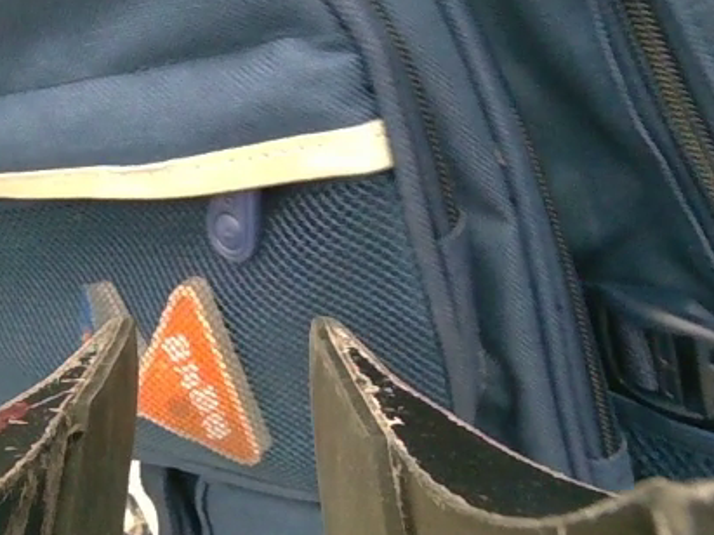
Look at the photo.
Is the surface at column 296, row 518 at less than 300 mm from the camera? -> Yes.
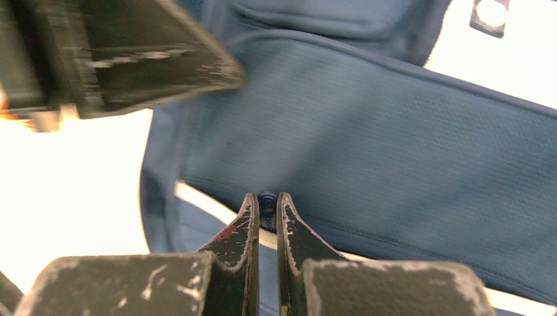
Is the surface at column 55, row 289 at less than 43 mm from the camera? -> Yes.
